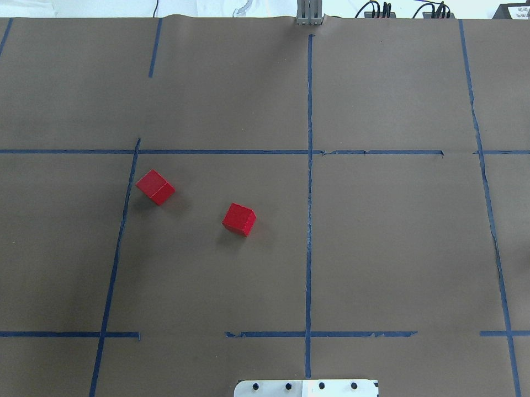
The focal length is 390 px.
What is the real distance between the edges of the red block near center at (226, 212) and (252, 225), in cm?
6.2
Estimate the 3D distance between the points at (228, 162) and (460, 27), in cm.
71.1
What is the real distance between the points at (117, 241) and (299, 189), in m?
0.403
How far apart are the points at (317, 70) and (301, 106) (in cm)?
11.3
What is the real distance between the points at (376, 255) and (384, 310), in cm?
11.4
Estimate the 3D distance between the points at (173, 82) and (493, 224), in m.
0.827
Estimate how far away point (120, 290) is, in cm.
78.6
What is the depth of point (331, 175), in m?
0.878
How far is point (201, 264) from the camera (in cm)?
80.4
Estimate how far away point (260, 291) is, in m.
0.786
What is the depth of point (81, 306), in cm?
76.7
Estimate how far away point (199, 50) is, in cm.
99.7
